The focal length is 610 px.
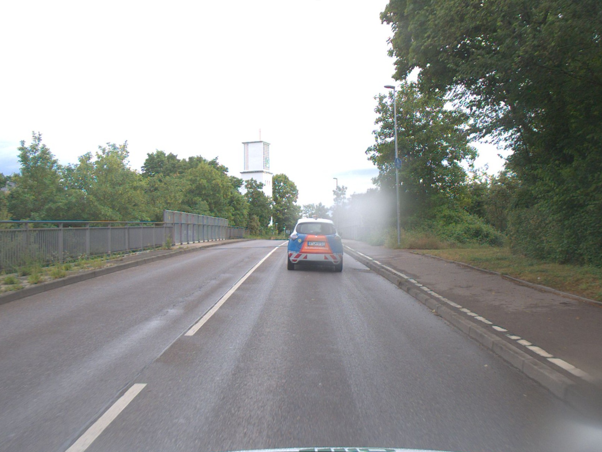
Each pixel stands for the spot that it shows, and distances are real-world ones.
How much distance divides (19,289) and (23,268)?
3.06 metres

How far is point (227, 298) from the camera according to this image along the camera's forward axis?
1160 cm

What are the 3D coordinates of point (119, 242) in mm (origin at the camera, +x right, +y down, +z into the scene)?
(-6743, 575, 22736)

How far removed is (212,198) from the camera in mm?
62532

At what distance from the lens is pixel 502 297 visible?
10.8 m

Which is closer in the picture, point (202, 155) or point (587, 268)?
point (587, 268)

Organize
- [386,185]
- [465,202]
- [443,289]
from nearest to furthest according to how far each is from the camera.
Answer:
[443,289] < [386,185] < [465,202]

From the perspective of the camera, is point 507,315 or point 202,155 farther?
point 202,155

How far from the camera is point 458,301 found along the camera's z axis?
34.1 ft

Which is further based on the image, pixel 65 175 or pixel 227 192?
pixel 227 192

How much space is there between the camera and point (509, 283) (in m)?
12.8

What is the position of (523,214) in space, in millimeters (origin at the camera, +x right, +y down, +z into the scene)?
(6670, -333, 18077)

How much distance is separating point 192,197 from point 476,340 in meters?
56.0

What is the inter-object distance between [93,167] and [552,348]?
166 ft

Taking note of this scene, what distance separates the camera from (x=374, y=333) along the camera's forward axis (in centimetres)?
827

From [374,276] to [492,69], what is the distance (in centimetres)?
667

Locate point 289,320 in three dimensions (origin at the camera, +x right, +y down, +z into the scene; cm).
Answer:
(-17, 138, 934)

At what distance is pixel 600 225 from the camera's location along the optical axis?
13.2 meters

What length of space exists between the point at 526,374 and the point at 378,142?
3744cm

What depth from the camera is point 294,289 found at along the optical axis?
519 inches

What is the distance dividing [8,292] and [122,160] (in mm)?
41429

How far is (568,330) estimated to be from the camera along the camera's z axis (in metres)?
7.57

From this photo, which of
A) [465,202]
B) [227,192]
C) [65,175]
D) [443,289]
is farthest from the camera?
[227,192]
